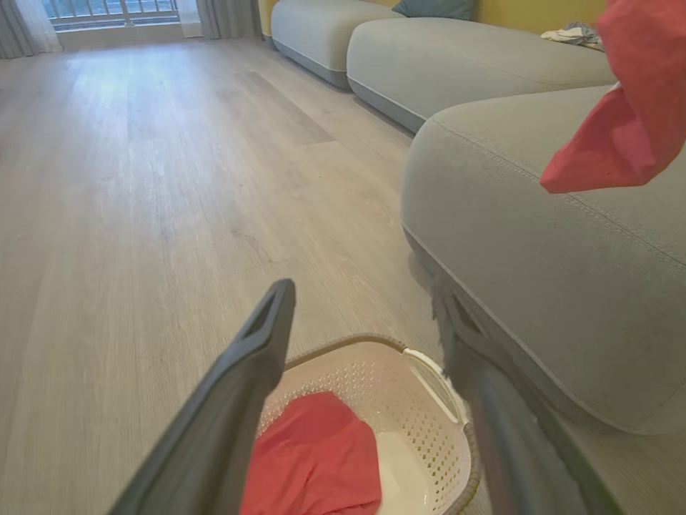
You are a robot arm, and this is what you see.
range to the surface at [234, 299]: 749 millimetres
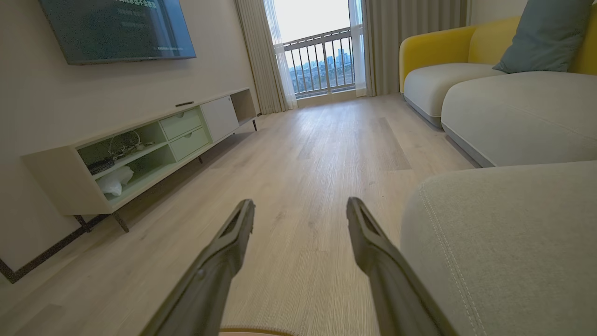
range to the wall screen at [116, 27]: 1508 millimetres
